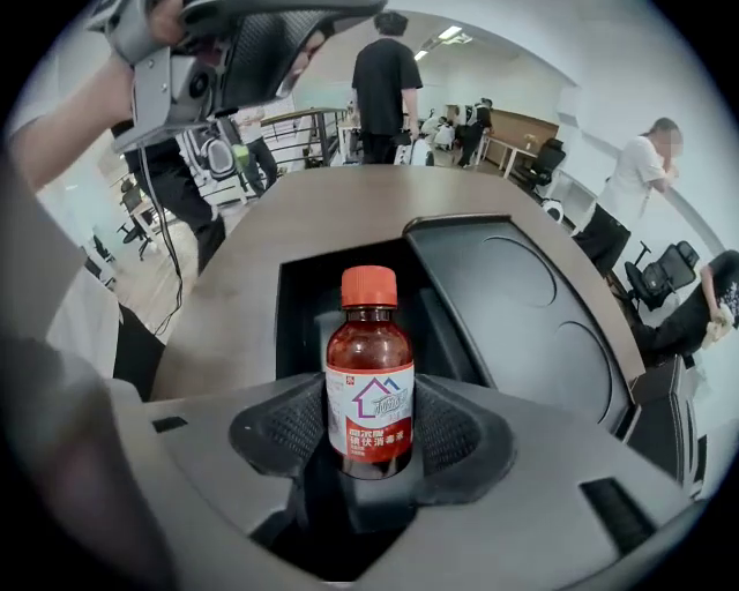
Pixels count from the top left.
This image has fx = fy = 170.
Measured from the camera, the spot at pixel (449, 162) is 3.1 meters away.
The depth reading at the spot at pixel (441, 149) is 3.8 meters.
